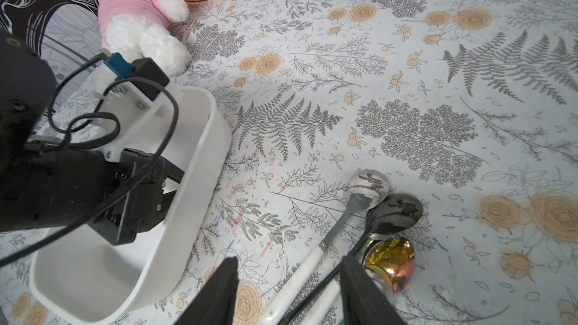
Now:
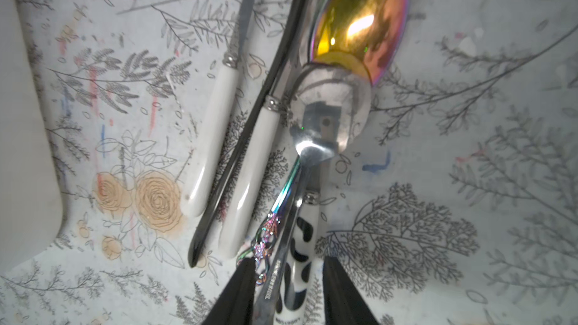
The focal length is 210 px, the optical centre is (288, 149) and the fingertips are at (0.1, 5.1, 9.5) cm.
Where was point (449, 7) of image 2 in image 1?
[436, 270]
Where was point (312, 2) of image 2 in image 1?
[370, 241]
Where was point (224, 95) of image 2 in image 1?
[313, 263]
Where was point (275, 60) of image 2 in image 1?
[346, 256]
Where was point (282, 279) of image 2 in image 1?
out of view
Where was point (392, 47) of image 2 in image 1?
[405, 280]
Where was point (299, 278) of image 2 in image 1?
out of view
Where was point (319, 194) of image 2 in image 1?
out of view
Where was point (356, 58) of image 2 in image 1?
[387, 275]
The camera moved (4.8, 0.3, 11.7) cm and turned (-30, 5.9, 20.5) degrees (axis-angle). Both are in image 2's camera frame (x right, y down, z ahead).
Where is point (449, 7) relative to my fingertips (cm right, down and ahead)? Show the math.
Same point in image 1: (436, 270)
Lens distortion: small, but non-square pixels can throw off triangulation
Depth ≈ 8.7 cm
Right of the camera ≈ 6.6 cm
Down from the camera ≈ -5.5 cm
From the fingertips = (right, down, depth) − fingertips = (6.6, -5.5, 8.7) − (0.1, 5.1, 9.5) = (6.5, -10.6, -0.8) cm
If I closed now, would that point be between the fingertips? no
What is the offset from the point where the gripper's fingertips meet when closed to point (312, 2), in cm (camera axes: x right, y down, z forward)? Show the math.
Same point in image 1: (370, 241)
Lens distortion: small, but non-square pixels can throw off triangulation
Depth ≈ 8.6 cm
Right of the camera ≈ 1.0 cm
Down from the camera ≈ -5.6 cm
From the fingertips = (right, down, depth) − fingertips = (1.0, -5.6, 8.6) − (0.1, 5.1, 9.5) = (0.9, -10.7, -0.9) cm
If I closed now, would that point be between the fingertips? no
